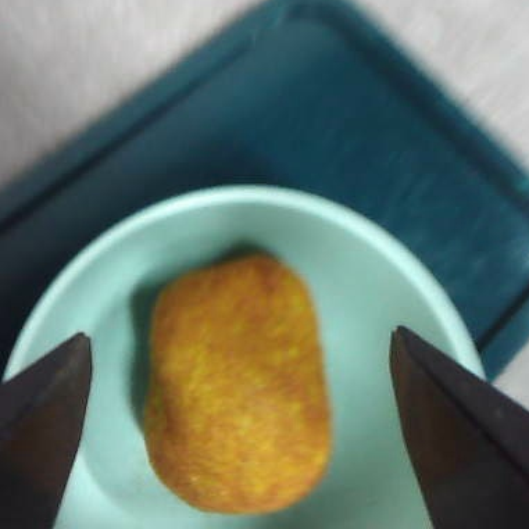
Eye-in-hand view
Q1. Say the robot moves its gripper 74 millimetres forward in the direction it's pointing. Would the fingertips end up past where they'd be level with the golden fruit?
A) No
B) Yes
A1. B)

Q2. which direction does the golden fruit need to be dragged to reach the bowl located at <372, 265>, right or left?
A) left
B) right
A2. B)

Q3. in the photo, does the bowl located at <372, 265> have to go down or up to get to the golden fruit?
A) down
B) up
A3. A)

